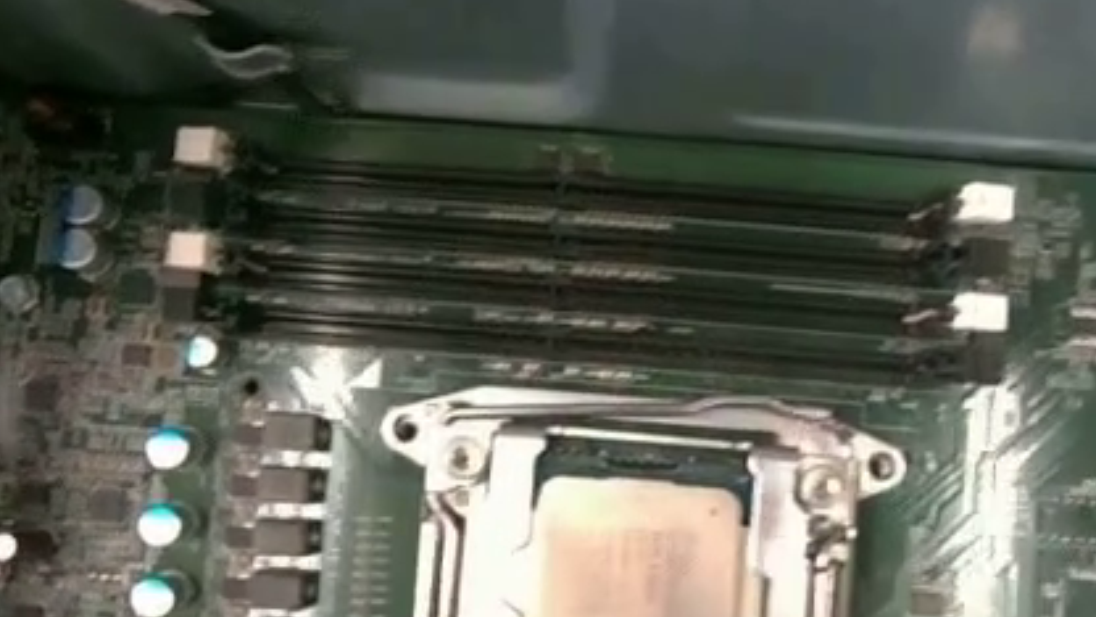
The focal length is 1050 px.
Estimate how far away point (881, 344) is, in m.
0.205
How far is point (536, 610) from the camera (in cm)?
19.8
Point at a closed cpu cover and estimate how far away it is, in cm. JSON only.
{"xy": [475, 565], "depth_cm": 20.1}
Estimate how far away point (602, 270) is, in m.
0.207
